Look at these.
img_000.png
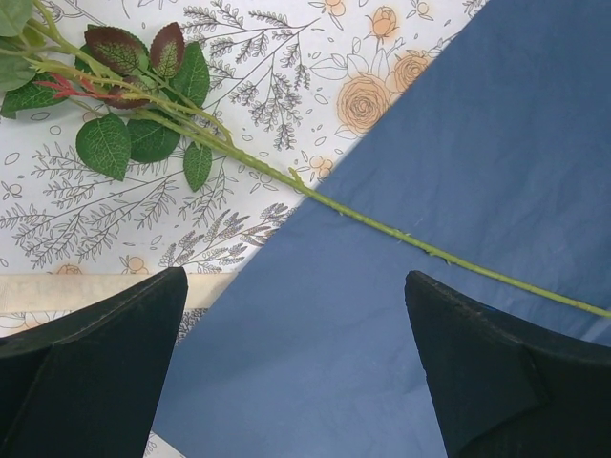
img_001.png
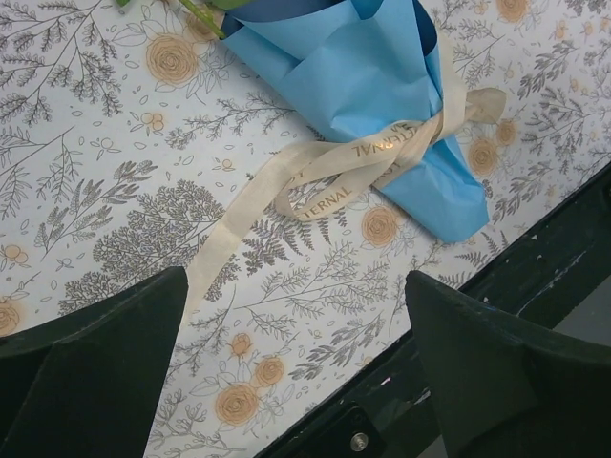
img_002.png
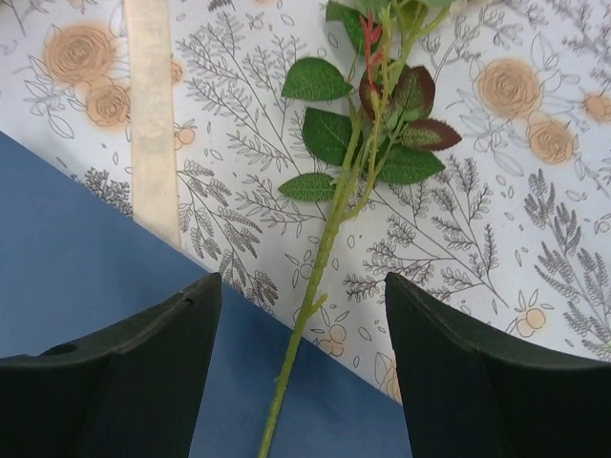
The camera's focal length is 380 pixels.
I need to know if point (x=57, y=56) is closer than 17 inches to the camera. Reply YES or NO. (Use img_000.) YES
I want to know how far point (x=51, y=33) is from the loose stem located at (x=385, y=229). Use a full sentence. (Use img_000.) The Euclidean distance from point (x=51, y=33) to the loose stem located at (x=385, y=229) measures 9.2 inches.
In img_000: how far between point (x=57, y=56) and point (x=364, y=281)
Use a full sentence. A string stretched from point (x=57, y=56) to point (x=364, y=281) would measure 9.8 inches.
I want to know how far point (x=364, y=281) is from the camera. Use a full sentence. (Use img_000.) The scene depth at point (x=364, y=281) is 11.1 inches.
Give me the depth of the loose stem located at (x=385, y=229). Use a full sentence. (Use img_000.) The depth of the loose stem located at (x=385, y=229) is 10.8 inches.
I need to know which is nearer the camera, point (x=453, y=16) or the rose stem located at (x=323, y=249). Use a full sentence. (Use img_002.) Of point (x=453, y=16) and the rose stem located at (x=323, y=249), the camera is closer to the rose stem located at (x=323, y=249).
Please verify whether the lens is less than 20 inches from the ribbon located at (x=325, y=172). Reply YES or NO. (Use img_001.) YES
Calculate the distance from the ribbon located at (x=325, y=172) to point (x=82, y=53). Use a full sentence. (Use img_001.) Measured point to point, the ribbon located at (x=325, y=172) and point (x=82, y=53) are 8.3 inches apart.
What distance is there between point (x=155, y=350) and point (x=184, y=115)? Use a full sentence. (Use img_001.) The Euclidean distance from point (x=155, y=350) to point (x=184, y=115) measures 9.3 inches.
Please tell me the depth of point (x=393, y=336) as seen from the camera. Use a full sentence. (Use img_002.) The camera sees point (x=393, y=336) at a depth of 5.3 inches.
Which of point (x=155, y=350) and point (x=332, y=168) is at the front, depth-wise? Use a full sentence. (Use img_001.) Measured from the camera, the closer of point (x=155, y=350) and point (x=332, y=168) is point (x=155, y=350).
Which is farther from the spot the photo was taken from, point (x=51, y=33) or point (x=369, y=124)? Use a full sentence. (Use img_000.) Of point (x=51, y=33) and point (x=369, y=124), the one farther from the camera is point (x=369, y=124).
